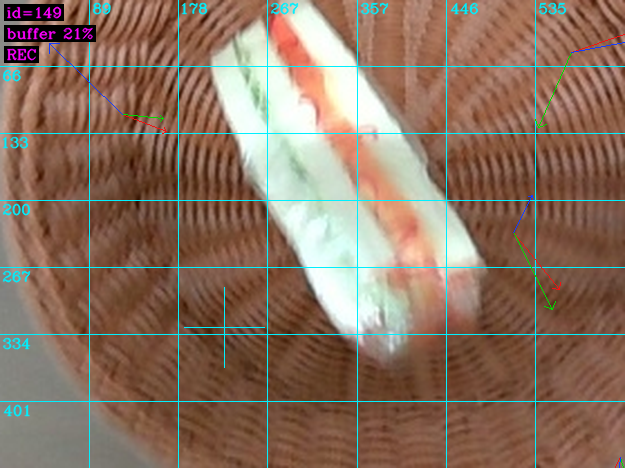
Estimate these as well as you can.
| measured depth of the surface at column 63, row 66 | 33.4 centimeters. |
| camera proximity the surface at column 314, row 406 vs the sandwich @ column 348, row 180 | The sandwich @ column 348, row 180. |
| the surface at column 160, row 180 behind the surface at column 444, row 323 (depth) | 11.0 centimeters. |
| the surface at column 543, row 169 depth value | 35.6 centimeters. |
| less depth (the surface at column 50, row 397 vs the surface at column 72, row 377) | The surface at column 72, row 377. |
